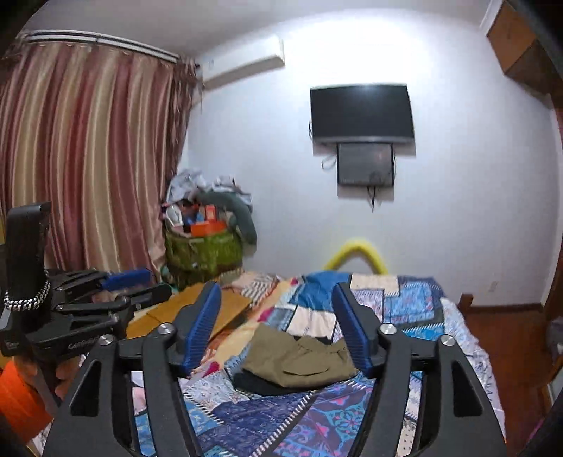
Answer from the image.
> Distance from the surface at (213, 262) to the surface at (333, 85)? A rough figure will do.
Somewhere around 1.6 meters.
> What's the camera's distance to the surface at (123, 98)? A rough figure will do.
Estimated at 1.2 meters.
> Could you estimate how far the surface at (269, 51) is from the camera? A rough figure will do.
Roughly 1.3 meters.
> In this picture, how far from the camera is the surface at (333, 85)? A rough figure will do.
Around 1.3 meters.
